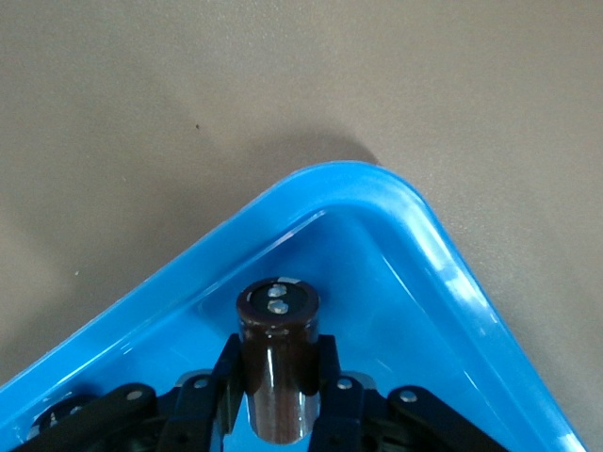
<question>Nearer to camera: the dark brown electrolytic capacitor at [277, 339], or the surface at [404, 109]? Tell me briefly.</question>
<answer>The closer one is the dark brown electrolytic capacitor at [277, 339].</answer>
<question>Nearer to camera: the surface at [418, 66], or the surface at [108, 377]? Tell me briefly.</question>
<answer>The closer one is the surface at [418, 66].</answer>
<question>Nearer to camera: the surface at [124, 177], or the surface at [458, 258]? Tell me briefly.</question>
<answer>The closer one is the surface at [458, 258].</answer>
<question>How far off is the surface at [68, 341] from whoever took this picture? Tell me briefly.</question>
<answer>13.8 cm or so.</answer>
